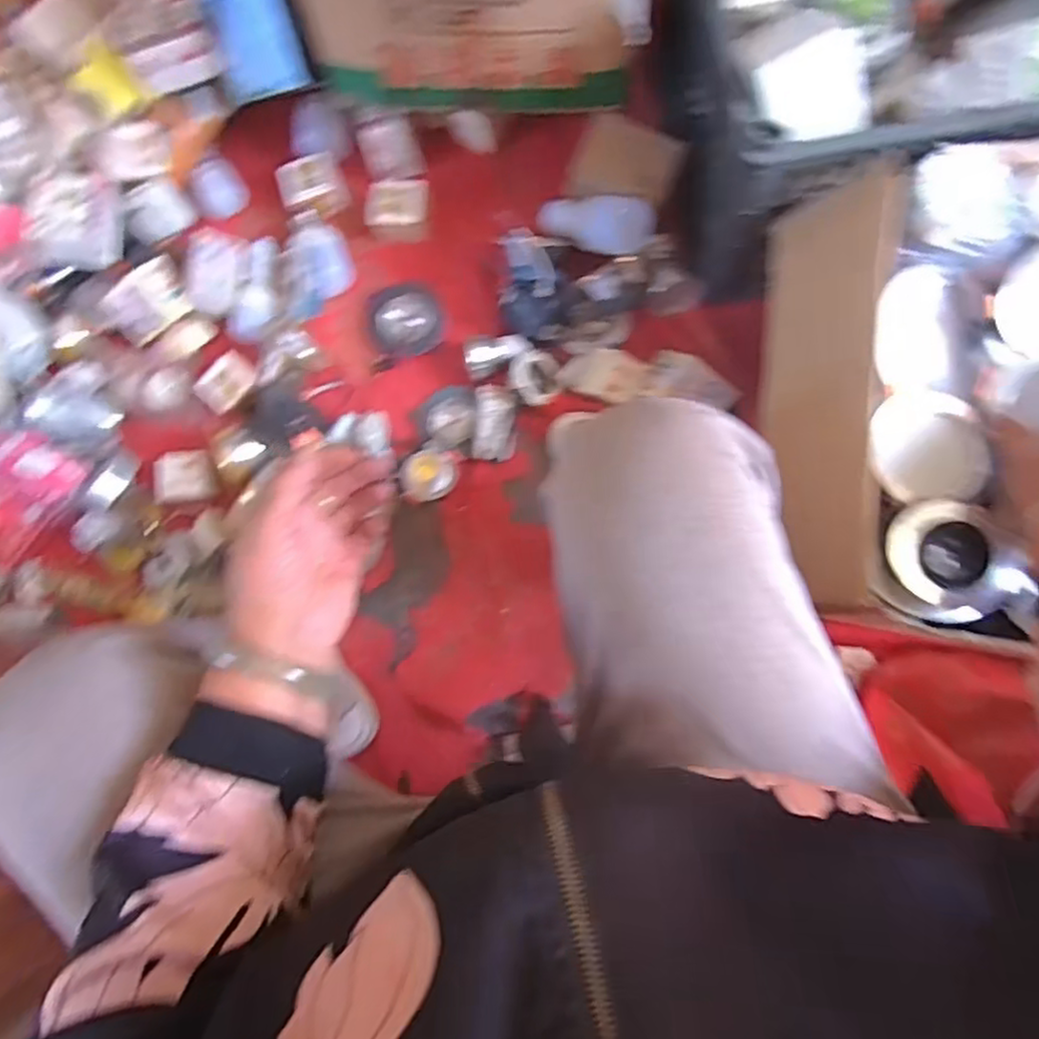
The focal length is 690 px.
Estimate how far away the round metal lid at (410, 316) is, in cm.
85.2
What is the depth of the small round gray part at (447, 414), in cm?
83.5
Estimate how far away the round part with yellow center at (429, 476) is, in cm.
81.1
